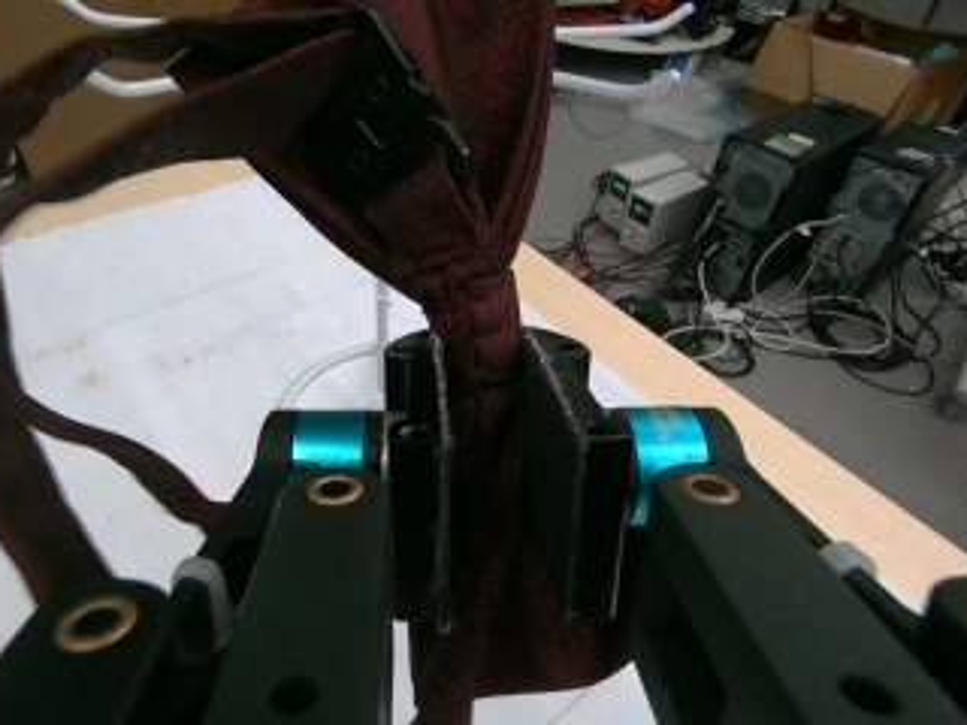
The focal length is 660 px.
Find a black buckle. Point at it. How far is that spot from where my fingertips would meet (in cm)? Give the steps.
Where the fingertips would meet: pixel (465, 412), depth ≈ 11.2 cm
Black buckle: pixel (376, 125), depth ≈ 9.7 cm
Ahead = object depth - fingertip depth = 9.7 - 11.2 = -1.5 cm
Right of the fingertips ≈ -1.4 cm
Down from the fingertips ≈ -4.4 cm
Total distance = √(ahead² + right² + down²) = √((-1.5)² + (-1.4)² + (-4.4)²) = 4.9 cm
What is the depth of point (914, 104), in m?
1.908
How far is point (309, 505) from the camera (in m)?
0.068
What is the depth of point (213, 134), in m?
0.093
